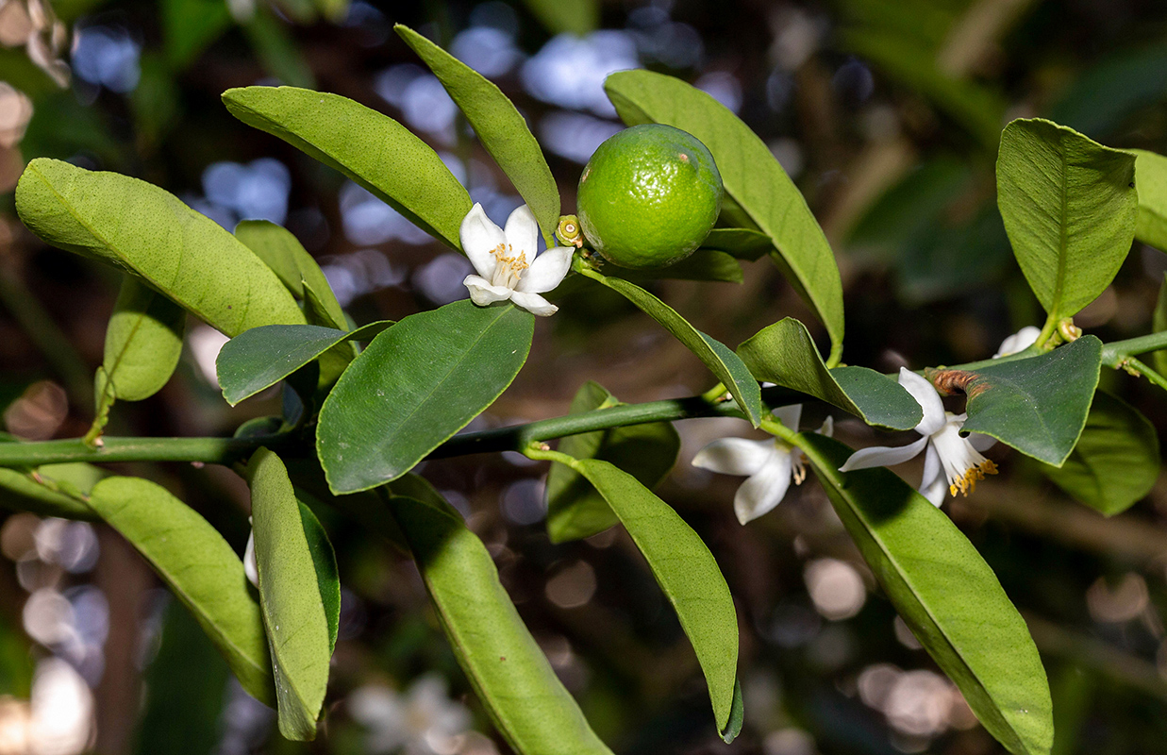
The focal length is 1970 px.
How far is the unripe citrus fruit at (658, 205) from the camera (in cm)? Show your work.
Edges: (577, 194), (723, 194)
Actual size ≈ 2.8 cm
Size in pixels = 723 - 577 = 146 px
Depth = focal length · actual size / size in pixels = 1970 · 2.8 / 146 = 37.8 cm
